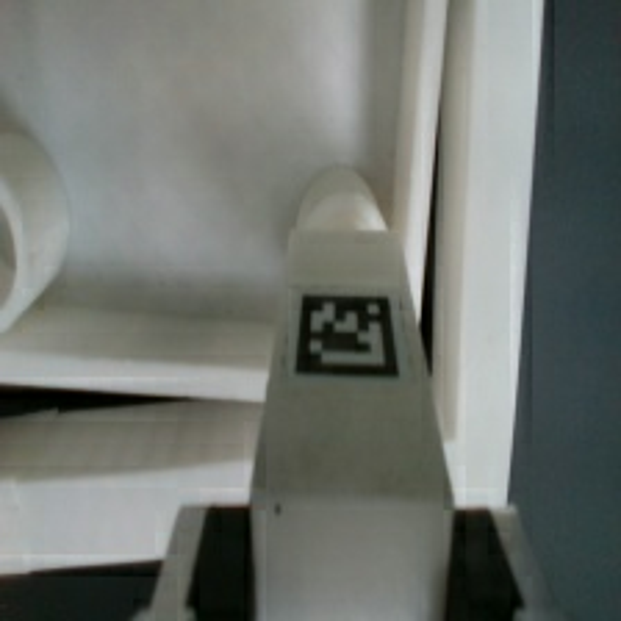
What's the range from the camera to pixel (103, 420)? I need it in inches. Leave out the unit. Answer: 6.2
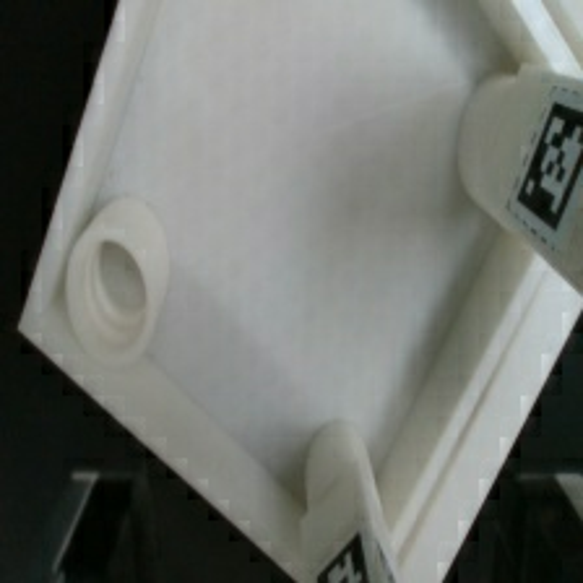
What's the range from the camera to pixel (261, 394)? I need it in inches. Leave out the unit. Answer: 7.8
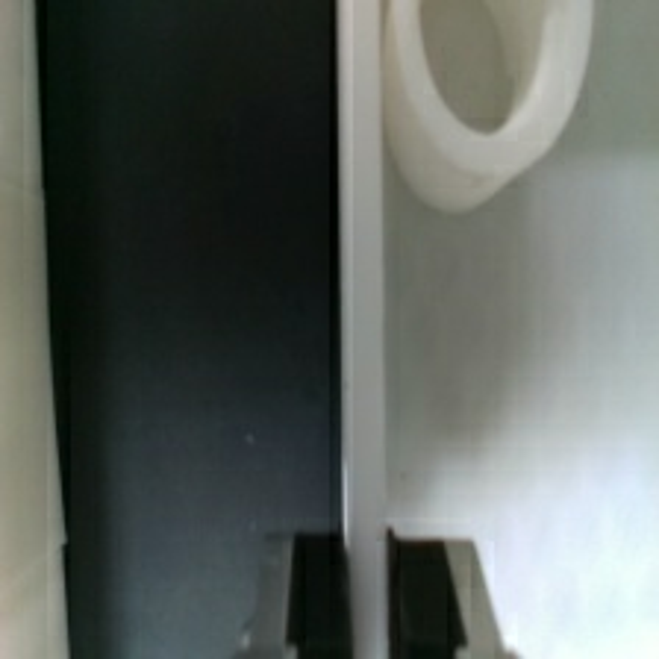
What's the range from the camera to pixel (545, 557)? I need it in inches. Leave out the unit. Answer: 3.4
